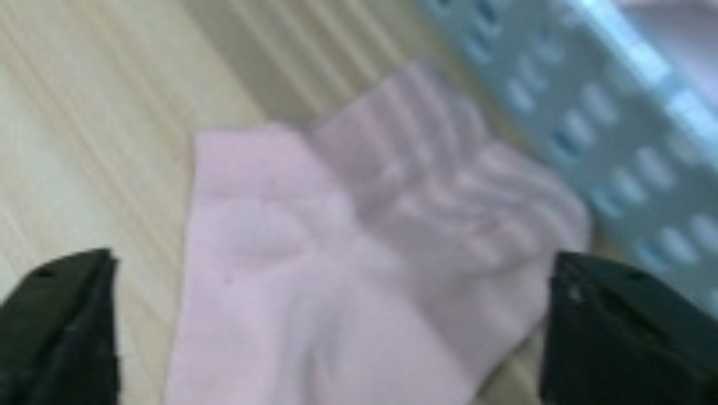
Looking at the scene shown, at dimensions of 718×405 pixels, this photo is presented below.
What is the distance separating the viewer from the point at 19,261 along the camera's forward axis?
198mm

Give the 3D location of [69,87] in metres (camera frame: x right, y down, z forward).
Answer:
(-0.080, -0.032, 0.208)

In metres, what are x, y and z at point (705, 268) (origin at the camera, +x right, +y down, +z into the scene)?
(0.063, 0.012, 0.150)

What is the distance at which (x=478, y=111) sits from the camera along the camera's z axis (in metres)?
0.20

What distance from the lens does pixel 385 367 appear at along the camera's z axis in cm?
19.0

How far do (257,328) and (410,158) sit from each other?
5.7 centimetres

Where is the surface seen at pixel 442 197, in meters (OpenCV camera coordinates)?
(0.020, -0.001, 0.194)

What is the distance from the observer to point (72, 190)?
202 mm

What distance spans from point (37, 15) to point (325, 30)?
0.08 metres

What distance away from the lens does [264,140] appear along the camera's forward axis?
0.20 m

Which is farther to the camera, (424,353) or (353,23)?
(353,23)

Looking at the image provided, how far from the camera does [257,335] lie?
7.59 inches

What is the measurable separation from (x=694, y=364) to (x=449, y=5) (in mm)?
122

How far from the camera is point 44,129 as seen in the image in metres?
0.20

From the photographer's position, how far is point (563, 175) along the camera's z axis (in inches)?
7.33

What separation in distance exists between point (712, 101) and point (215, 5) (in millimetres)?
126

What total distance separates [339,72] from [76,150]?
0.242 ft

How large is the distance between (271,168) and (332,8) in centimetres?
4.7

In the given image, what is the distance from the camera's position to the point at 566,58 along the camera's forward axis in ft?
0.48
